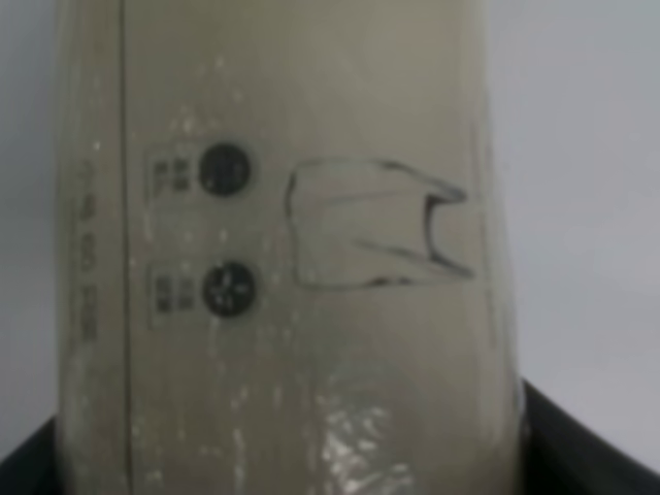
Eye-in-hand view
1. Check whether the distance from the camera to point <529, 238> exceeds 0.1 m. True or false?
true
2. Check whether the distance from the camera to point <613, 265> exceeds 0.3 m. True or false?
false
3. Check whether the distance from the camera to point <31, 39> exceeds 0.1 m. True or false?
true
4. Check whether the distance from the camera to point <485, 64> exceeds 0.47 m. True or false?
false
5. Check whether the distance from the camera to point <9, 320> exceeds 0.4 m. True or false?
false
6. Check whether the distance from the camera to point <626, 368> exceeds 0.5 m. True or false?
false
